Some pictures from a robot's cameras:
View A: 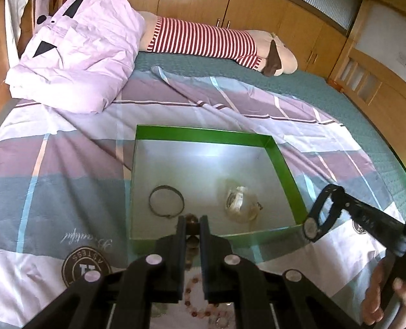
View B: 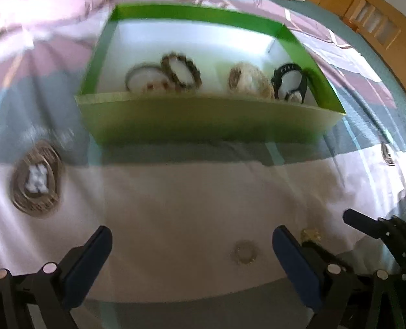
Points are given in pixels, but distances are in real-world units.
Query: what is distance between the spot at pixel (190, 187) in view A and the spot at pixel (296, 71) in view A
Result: about 1323 mm
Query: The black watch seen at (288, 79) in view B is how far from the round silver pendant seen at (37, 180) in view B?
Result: about 367 mm
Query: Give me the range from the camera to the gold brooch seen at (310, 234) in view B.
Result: about 187 mm
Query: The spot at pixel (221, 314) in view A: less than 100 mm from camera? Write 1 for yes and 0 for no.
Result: 0
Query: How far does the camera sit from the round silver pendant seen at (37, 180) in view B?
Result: about 154 mm
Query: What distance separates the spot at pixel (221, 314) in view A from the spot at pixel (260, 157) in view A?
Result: about 329 mm
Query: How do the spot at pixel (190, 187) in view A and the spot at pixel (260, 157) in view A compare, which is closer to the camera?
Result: the spot at pixel (190, 187) in view A
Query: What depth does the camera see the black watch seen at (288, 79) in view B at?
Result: about 277 mm
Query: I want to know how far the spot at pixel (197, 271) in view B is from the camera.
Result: about 158 mm
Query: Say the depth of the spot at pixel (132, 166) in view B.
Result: about 185 mm
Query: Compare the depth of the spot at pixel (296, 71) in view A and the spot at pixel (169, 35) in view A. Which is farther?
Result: the spot at pixel (296, 71) in view A
